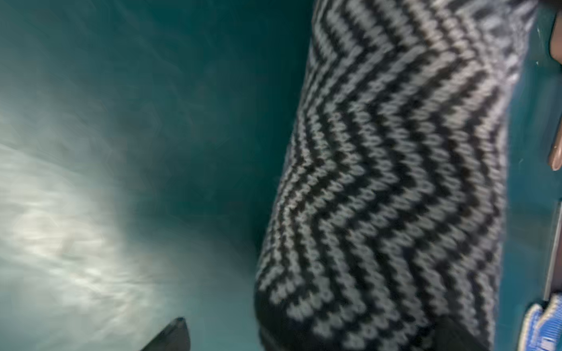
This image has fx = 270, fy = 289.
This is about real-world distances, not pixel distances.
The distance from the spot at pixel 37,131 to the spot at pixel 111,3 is 0.057 meters.
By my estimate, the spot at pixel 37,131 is 0.119 meters from the camera.
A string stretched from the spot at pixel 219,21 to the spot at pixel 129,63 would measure 0.045 meters.
